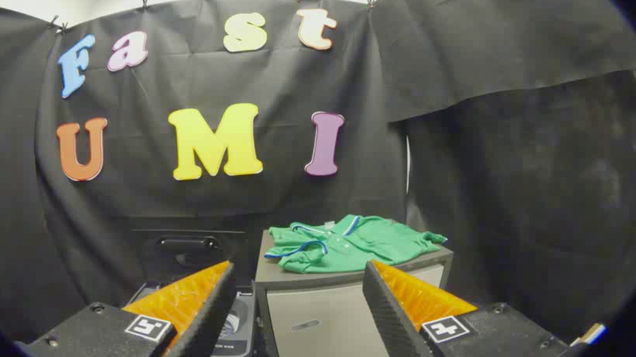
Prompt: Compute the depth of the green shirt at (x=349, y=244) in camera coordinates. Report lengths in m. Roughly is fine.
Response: 0.53 meters.

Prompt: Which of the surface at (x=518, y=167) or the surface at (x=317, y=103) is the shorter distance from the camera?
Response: The surface at (x=518, y=167).

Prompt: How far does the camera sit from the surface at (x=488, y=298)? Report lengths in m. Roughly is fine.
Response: 0.59 meters.

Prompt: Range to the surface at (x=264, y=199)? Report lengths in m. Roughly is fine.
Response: 0.98 meters.

